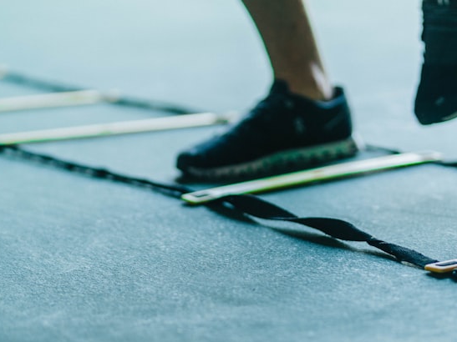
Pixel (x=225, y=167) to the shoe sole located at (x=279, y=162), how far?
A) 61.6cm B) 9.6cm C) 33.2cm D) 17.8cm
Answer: B
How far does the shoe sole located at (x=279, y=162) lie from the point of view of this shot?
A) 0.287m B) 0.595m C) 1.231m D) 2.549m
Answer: D
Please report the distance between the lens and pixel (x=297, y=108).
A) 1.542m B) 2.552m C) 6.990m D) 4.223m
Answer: B
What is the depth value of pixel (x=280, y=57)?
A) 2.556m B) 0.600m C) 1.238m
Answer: A
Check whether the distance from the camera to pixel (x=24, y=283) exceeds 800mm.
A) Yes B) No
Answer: A
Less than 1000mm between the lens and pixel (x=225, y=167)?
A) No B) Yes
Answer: A
